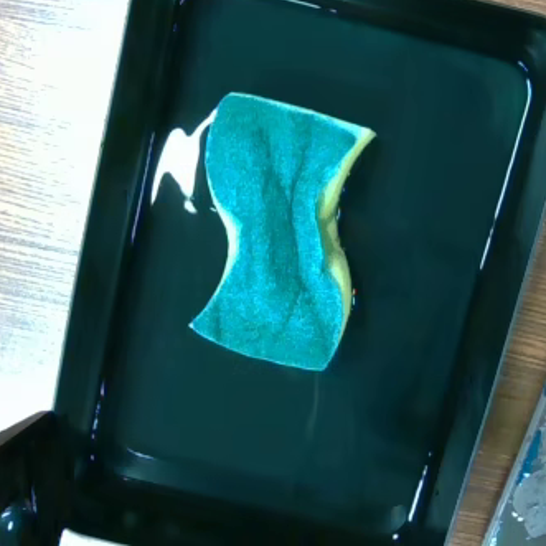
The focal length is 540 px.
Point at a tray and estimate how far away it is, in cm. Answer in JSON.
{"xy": [241, 449], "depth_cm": 27.7}
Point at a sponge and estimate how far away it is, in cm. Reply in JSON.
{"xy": [284, 149], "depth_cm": 22.9}
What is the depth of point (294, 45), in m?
0.253
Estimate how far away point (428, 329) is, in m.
0.269
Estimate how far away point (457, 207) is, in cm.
26.2
